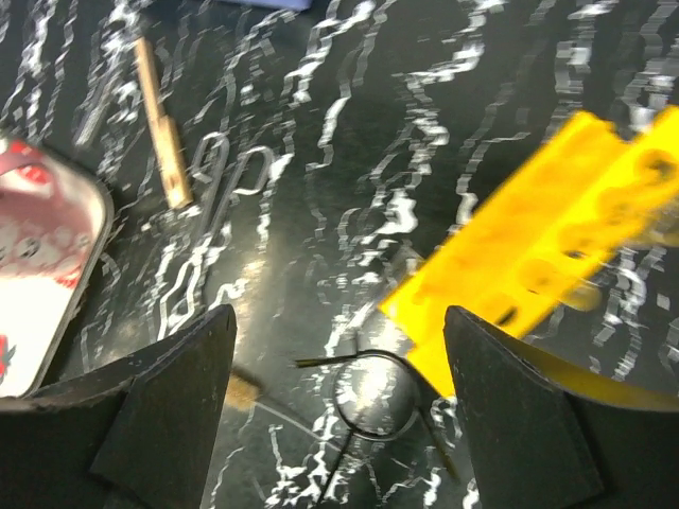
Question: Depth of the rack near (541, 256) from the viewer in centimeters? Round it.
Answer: 26 centimeters

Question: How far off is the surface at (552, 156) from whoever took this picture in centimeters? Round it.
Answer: 33 centimeters

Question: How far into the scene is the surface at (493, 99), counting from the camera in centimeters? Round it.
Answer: 36 centimeters

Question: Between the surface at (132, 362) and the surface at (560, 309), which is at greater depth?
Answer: the surface at (560, 309)

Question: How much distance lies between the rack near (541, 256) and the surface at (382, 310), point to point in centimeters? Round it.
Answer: 15 centimeters

